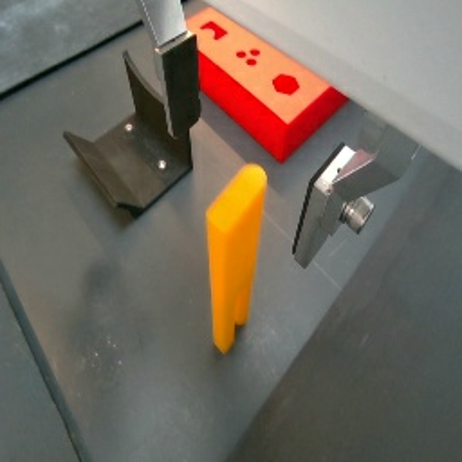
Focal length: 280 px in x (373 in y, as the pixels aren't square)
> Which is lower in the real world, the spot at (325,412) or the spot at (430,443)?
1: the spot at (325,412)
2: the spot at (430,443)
1
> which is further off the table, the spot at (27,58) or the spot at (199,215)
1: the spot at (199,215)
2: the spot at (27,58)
2
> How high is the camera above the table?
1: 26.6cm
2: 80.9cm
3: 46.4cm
1
